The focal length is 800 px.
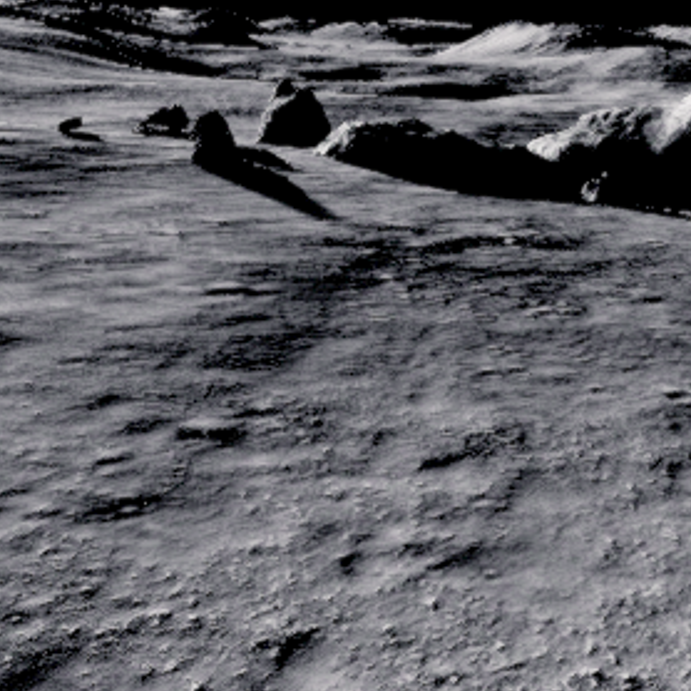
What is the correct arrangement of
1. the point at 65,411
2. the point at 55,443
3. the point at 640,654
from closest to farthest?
1. the point at 640,654
2. the point at 55,443
3. the point at 65,411

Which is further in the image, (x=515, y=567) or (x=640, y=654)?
(x=515, y=567)

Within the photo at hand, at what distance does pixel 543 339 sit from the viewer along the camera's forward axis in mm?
15299

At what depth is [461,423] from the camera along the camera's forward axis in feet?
40.1

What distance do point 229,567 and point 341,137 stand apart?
2581cm

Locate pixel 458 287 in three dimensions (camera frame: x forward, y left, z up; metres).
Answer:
(17.88, -2.61, 1.36)

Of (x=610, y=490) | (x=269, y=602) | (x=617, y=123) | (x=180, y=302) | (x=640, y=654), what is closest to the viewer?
(x=640, y=654)

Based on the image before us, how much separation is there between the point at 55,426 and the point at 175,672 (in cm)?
505

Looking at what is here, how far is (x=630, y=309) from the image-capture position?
55.6 feet

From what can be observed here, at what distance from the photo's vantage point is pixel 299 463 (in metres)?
11.2

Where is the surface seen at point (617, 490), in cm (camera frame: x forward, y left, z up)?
(1055, -362, -187)

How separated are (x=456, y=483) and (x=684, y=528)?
2.89 metres

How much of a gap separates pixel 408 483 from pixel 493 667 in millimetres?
3130

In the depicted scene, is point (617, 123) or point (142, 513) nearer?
point (142, 513)

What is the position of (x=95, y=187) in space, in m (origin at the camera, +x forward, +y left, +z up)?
(23.86, 6.99, 4.70)

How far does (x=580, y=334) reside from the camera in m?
15.6

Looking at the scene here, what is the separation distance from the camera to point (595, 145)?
3514cm

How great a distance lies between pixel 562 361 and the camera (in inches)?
566

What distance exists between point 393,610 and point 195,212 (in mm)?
15631

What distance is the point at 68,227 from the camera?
67.0 feet

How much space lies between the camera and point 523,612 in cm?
853

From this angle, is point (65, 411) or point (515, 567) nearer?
point (515, 567)

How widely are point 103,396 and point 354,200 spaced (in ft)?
44.1
